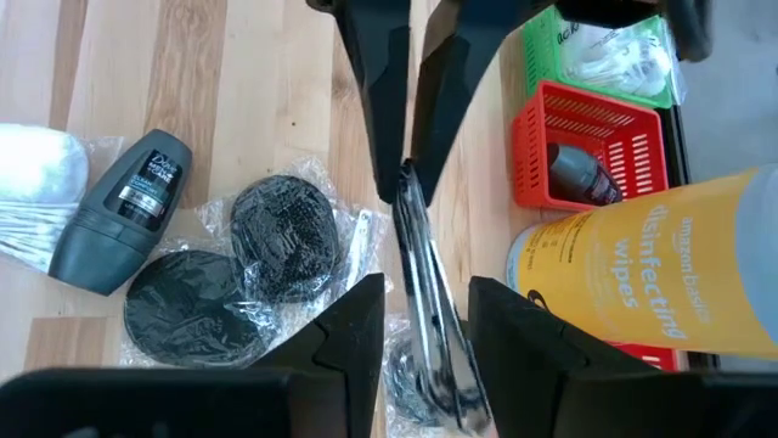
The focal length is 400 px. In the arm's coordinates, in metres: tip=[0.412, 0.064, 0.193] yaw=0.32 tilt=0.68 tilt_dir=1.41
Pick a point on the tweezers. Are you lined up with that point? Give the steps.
Tweezers: pixel (427, 280)
Where the gripper would land if lowered straight down: (428, 289)
Error right in the picture ≈ 0.000 m
Error up in the picture ≈ 0.002 m
Picture right, in the arm's axes = (cos(yaw), sin(yaw)) = (cos(0.32), sin(0.32)) = (0.949, 0.315)
Picture up, in the arm's axes = (-sin(yaw), cos(yaw)) = (-0.315, 0.949)
Move = error right * picture right + error up * picture up = 0.000 * (0.949, 0.315) + 0.002 * (-0.315, 0.949) = (-0.001, 0.002) m
Goal = tip + move = (0.412, 0.064) + (-0.001, 0.002) = (0.411, 0.066) m
Length of the move = sqrt((-0.001)^2 + 0.002^2) = 0.002 m
Lined up (within 0.02 m)? 0.002 < 0.02, so yes
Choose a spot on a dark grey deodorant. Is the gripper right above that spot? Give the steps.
Dark grey deodorant: pixel (122, 213)
Where the gripper would land if lowered straight down: (428, 289)
Error right in the picture ≈ -0.117 m
Error up in the picture ≈ 0.050 m
Picture right, in the arm's axes = (cos(yaw), sin(yaw)) = (cos(0.32), sin(0.32)) = (0.949, 0.315)
Picture up, in the arm's axes = (-sin(yaw), cos(yaw)) = (-0.315, 0.949)
Move = error right * picture right + error up * picture up = -0.117 * (0.949, 0.315) + 0.050 * (-0.315, 0.949) = (-0.127, 0.011) m
Goal = tip + move = (0.412, 0.064) + (-0.127, 0.011) = (0.285, 0.075) m
Length of the move = sqrt((-0.127)^2 + 0.011^2) = 0.127 m
Lined up (within 0.02 m)? 0.127 >= 0.02, so no
